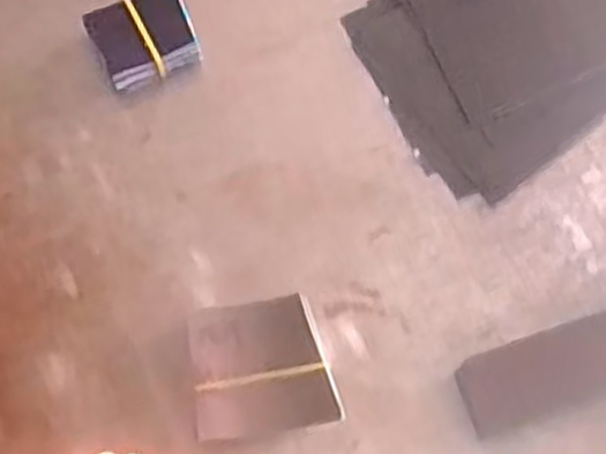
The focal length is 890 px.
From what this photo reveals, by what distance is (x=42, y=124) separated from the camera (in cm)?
70.3

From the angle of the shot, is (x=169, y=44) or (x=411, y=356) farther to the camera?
(x=169, y=44)

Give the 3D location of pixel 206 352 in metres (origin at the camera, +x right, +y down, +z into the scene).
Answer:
(-0.065, 0.085, 0.616)

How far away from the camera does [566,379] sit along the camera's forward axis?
0.611 m

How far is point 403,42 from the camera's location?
0.721 m

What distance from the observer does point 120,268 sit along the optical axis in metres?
0.648

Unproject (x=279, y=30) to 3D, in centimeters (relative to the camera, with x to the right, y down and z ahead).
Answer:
(-1.9, -16.4, 73.6)

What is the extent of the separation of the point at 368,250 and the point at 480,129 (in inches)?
5.29

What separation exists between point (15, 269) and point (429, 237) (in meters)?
0.299

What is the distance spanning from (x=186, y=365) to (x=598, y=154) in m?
0.352

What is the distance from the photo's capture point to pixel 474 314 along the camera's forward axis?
63.4cm

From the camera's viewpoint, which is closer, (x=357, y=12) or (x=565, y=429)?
(x=565, y=429)

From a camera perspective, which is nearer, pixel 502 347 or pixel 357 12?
pixel 502 347

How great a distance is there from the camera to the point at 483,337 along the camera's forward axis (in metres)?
0.625

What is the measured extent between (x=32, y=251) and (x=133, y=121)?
0.410 ft

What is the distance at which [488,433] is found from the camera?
0.598m

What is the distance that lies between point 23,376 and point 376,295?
247 millimetres

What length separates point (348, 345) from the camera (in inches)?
24.69

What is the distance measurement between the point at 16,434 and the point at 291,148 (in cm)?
27.7

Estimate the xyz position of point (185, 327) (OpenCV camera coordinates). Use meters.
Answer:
(-0.081, 0.069, 0.628)

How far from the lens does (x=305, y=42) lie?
0.733 meters
